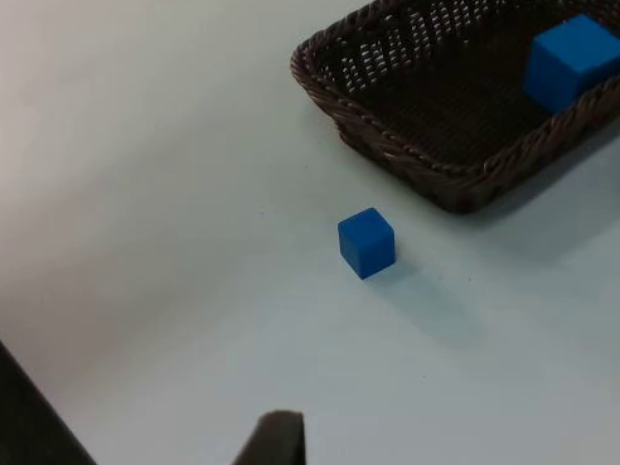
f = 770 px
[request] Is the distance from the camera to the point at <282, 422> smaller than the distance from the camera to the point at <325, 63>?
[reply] Yes.
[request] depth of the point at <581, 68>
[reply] 21.2 inches.
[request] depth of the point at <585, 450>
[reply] 16.3 inches.
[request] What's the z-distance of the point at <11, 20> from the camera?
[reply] 29.6 inches.
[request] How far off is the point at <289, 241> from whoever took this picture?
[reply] 21.0 inches.
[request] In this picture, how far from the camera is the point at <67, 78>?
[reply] 26.8 inches.
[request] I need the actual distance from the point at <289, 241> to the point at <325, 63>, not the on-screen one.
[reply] 5.6 inches.
